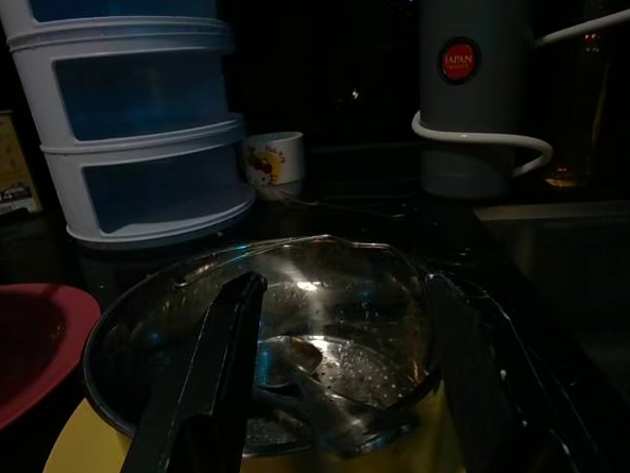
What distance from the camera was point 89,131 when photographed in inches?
17.76

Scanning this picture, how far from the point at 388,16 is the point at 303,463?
598 mm

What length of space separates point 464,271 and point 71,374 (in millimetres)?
295

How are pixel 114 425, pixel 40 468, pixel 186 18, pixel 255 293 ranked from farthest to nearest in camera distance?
pixel 186 18, pixel 40 468, pixel 114 425, pixel 255 293

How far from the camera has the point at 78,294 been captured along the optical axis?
1.127 ft

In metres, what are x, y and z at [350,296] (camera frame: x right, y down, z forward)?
(0.021, 0.034, 0.250)

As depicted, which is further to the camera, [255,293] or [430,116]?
[430,116]

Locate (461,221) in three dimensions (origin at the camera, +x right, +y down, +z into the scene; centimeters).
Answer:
(15.8, -1.7, 46.4)

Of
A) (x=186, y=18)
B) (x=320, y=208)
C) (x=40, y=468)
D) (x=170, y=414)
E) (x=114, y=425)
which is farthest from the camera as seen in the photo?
(x=320, y=208)

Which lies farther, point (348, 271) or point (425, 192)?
point (425, 192)

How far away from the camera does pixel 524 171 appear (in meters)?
0.538

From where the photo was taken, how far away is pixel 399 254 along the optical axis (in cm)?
22.3

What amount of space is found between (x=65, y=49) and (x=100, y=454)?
1.189ft

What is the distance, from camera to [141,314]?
0.210m

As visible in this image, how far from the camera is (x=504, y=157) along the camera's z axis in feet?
1.640

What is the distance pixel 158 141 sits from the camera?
0.434 metres

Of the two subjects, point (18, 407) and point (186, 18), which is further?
point (186, 18)

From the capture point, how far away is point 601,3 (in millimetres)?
463

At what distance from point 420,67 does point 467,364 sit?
0.494 metres

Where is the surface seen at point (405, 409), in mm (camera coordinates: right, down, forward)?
(26, 50, 124)

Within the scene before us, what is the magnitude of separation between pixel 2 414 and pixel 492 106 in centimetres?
49.7

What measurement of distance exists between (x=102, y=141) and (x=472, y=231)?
0.380 metres

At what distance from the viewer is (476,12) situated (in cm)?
44.3
